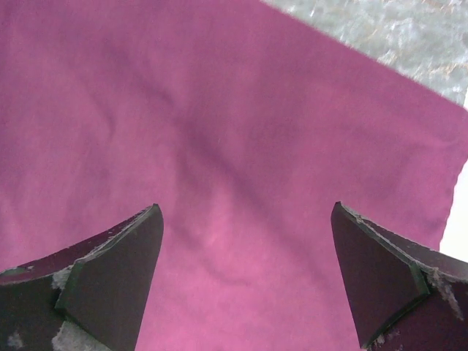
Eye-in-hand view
the cloth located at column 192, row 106 L/R of the fingertips: left
the cloth depth along approach from the gripper tips: 0.075 m
